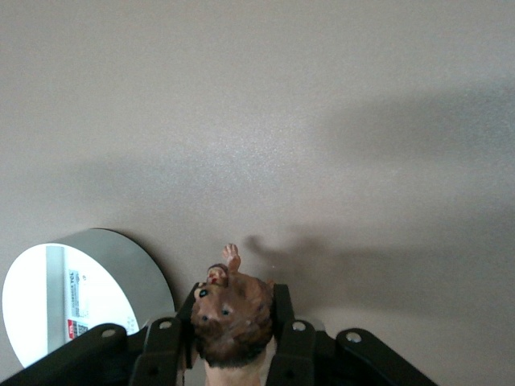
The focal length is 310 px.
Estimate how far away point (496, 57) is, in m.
0.142
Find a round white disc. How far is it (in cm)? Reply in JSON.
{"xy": [73, 298], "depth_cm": 20.5}
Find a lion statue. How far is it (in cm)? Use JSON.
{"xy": [232, 322], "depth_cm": 10.9}
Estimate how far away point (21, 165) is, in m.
0.239
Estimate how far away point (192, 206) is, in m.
0.200
